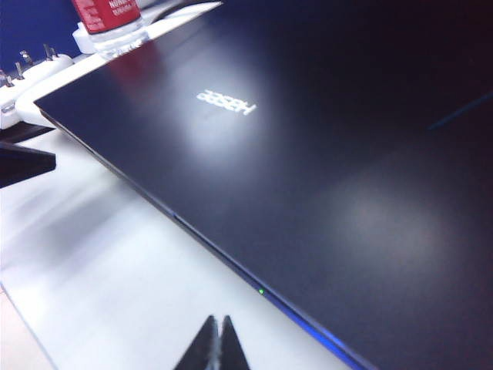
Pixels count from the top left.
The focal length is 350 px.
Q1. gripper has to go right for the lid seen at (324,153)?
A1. Yes.

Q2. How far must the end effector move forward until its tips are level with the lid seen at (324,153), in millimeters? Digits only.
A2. 87

